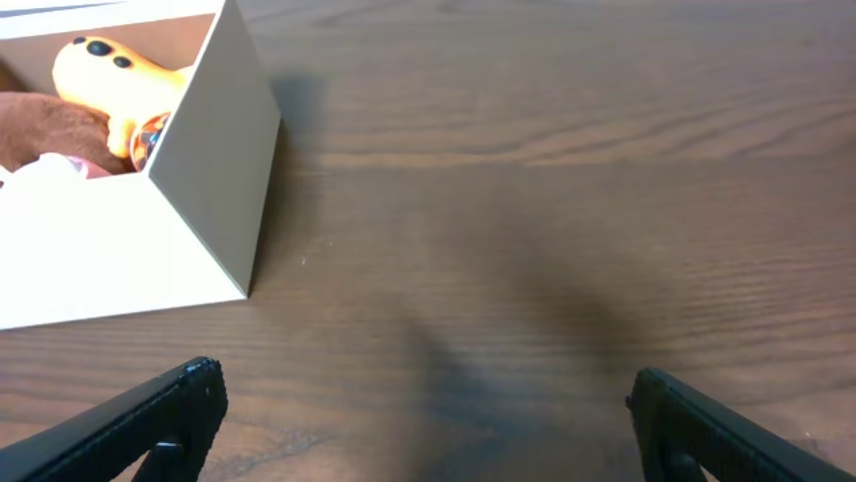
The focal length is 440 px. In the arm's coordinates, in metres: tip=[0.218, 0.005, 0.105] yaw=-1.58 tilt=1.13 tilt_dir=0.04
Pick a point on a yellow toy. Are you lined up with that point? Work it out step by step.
Yellow toy: pixel (109, 79)
Where the gripper would land if lowered straight down: below the picture
Gap right in the picture ≈ -0.209 m
Gap up in the picture ≈ 0.223 m
Picture right, in the arm's axes = (cos(yaw), sin(yaw)) = (cos(-1.58), sin(-1.58)) = (-0.009, -1.000)
Picture up, in the arm's axes = (-sin(yaw), cos(yaw)) = (1.000, -0.009)
Move = gap right · picture right + gap up · picture up = -0.209 · (-0.009, -1.000) + 0.223 · (1.000, -0.009) = (0.225, 0.207) m
New position = tip + move = (0.218, 0.005) + (0.225, 0.207) = (0.443, 0.212) m
Distance to move = √(0.225² + 0.207²) = 0.306 m
Lined up (within 0.02 m)? 0.306 ≥ 0.02, so no
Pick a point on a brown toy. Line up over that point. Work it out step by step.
Brown toy: pixel (48, 125)
Where the gripper would land if lowered straight down: below the picture
Gap right in the picture ≈ -0.225 m
Gap up in the picture ≈ 0.177 m
Picture right, in the arm's axes = (cos(yaw), sin(yaw)) = (cos(-1.58), sin(-1.58)) = (-0.009, -1.000)
Picture up, in the arm's axes = (-sin(yaw), cos(yaw)) = (1.000, -0.009)
Move = gap right · picture right + gap up · picture up = -0.225 · (-0.009, -1.000) + 0.177 · (1.000, -0.009) = (0.179, 0.223) m
New position = tip + move = (0.218, 0.005) + (0.179, 0.223) = (0.397, 0.228) m
Distance to move = √(0.179² + 0.223²) = 0.286 m
Lined up before moving (within 0.02 m)? 0.286 ≥ 0.02, so no
